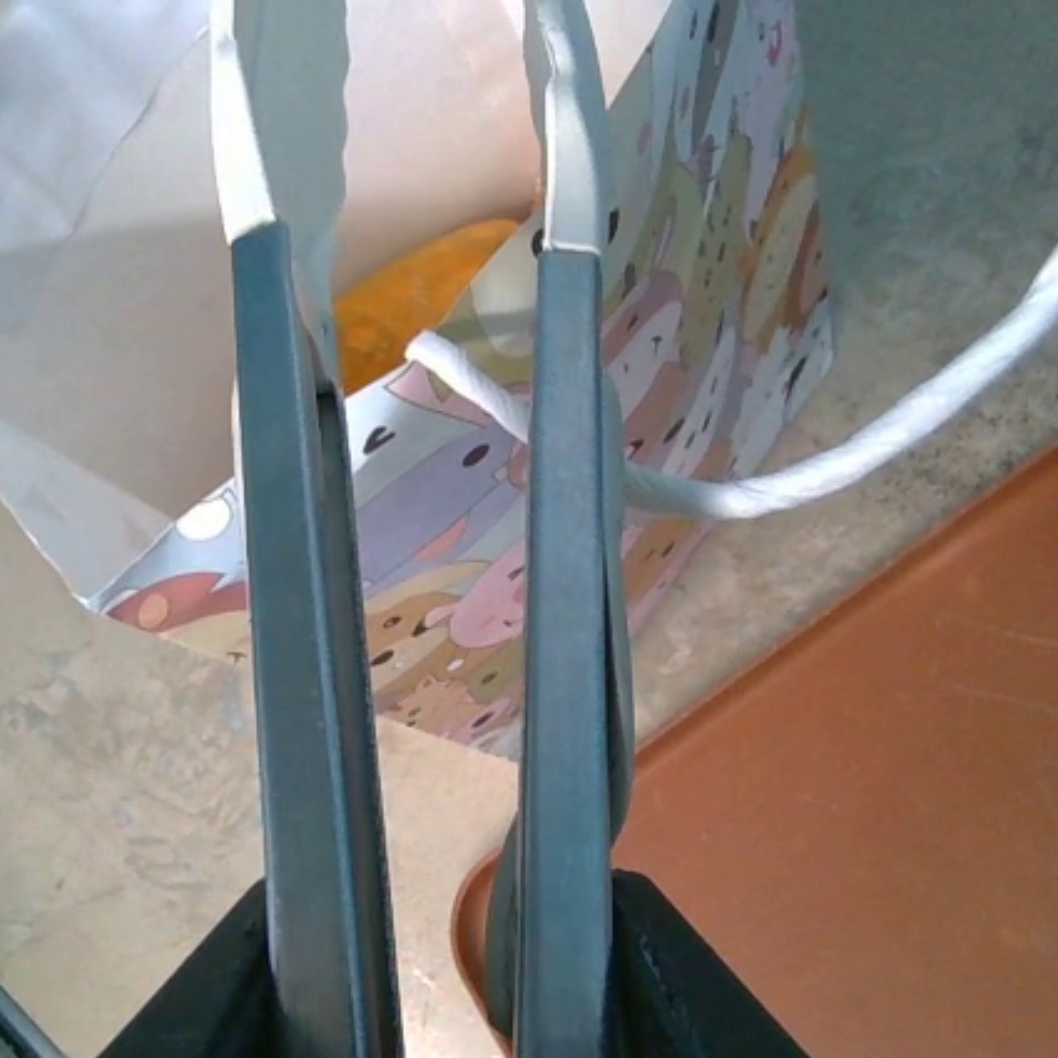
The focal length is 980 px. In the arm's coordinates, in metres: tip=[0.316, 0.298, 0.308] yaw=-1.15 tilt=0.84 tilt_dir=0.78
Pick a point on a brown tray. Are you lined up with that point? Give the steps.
Brown tray: pixel (942, 827)
Spot straight below the gripper: (451, 924)
Error right in the picture ≈ 0.066 m
Error up in the picture ≈ 0.021 m
Picture right, in the arm's axes = (cos(yaw), sin(yaw)) = (cos(-1.15), sin(-1.15)) = (0.408, -0.913)
Picture up, in the arm's axes = (-sin(yaw), cos(yaw)) = (0.913, 0.408)
Move = error right * picture right + error up * picture up = 0.066 * (0.408, -0.913) + 0.021 * (0.913, 0.408) = (0.046, -0.052) m
New position = tip + move = (0.316, 0.298) + (0.046, -0.052) = (0.362, 0.246) m
Length of the move = sqrt(0.046^2 + (-0.052)^2) = 0.069 m
Lined up (within 0.02 m)? 0.069 >= 0.02, so no
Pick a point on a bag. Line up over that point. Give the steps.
Bag: pixel (46, 285)
Spot straight below the gripper: (451, 924)
Error right in the picture ≈ -0.146 m
Error up in the picture ≈ 0.156 m
Picture right, in the arm's axes = (cos(yaw), sin(yaw)) = (cos(-1.15), sin(-1.15)) = (0.408, -0.913)
Picture up, in the arm's axes = (-sin(yaw), cos(yaw)) = (0.913, 0.408)
Move = error right * picture right + error up * picture up = -0.146 * (0.408, -0.913) + 0.156 * (0.913, 0.408) = (0.083, 0.197) m
New position = tip + move = (0.316, 0.298) + (0.083, 0.197) = (0.399, 0.495) m
Length of the move = sqrt(0.083^2 + 0.197^2) = 0.214 m
Lined up before the move (within 0.02 m)? 0.214 >= 0.02, so no
